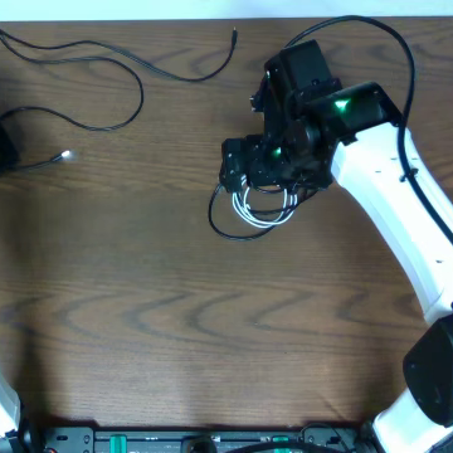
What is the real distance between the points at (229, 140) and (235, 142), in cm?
0.9
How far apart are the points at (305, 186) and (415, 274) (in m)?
0.27
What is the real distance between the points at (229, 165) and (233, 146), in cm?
2.5
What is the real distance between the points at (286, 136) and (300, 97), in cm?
7.8
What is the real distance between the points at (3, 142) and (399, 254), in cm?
61.2
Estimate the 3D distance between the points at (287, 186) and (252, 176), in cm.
5.5
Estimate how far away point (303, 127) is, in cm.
55.0
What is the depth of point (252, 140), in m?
0.71
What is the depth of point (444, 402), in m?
0.46
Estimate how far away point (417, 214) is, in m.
0.47
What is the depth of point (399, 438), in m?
0.63
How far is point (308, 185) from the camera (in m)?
0.72
